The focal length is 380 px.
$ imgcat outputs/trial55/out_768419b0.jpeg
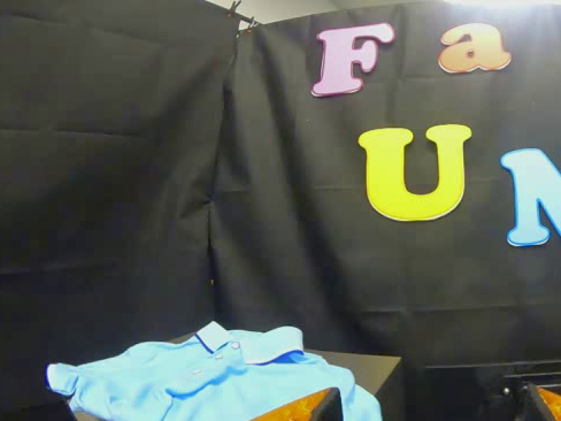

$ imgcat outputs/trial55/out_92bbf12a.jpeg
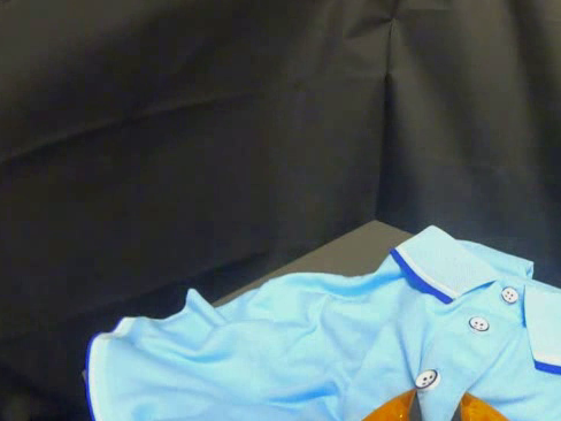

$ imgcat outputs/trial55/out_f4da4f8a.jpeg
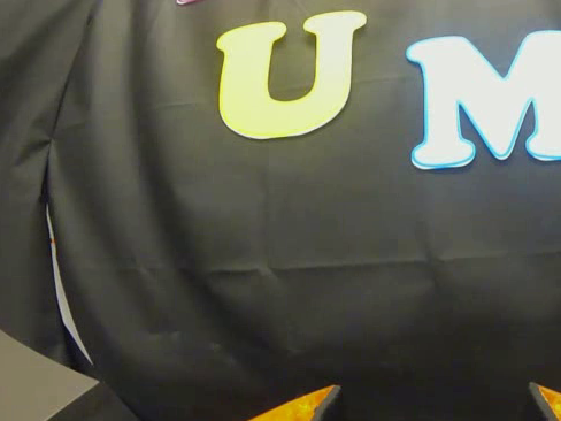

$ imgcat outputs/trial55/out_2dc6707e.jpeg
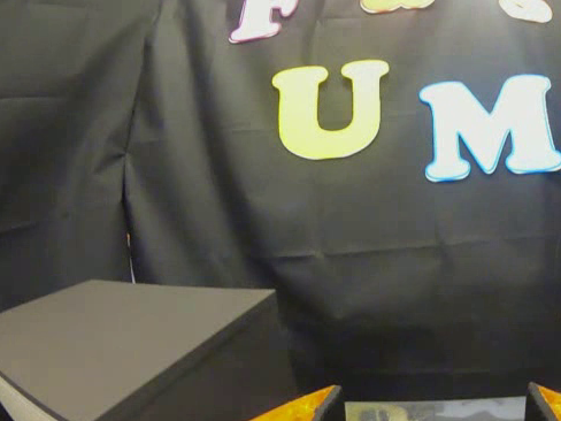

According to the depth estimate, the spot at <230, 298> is 43.3 cm from the camera.
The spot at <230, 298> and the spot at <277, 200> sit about 61.6 cm from each other.
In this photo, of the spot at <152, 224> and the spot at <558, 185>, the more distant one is the spot at <152, 224>.
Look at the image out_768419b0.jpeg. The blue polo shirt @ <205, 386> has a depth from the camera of 35.4 cm.
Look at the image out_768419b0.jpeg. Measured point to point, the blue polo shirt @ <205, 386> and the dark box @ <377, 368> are 21.6 cm apart.
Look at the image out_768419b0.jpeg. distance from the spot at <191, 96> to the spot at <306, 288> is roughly 77.9 cm
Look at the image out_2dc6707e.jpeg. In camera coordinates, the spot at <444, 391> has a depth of 83.7 cm.
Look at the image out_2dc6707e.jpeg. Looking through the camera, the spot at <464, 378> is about 81.1 cm away.
